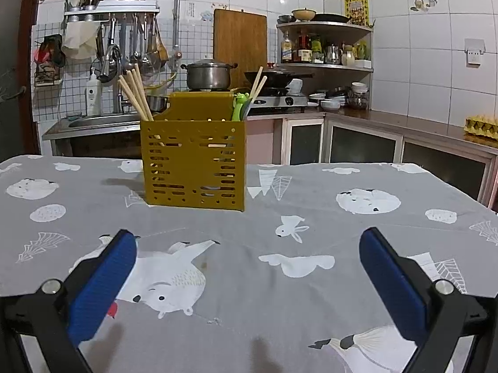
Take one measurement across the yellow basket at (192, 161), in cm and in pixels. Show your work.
Physical span ≈ 15.0 cm
Opposite edges: (143, 164), (245, 166)
Span in pixels = sqrt((245 - 143)^2 + (166 - 164)^2) = 102 px
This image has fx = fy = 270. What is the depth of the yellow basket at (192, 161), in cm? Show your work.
Distance = focal length * physical span / span in pixels = 270 * 15.0 / 102 = 39.7 cm
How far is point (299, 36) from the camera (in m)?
1.958
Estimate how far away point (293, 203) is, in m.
0.405
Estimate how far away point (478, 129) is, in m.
1.023
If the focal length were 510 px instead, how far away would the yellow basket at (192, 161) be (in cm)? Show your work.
Distance = focal length * physical span / span in pixels = 510 * 15.0 / 102 = 75.0 cm
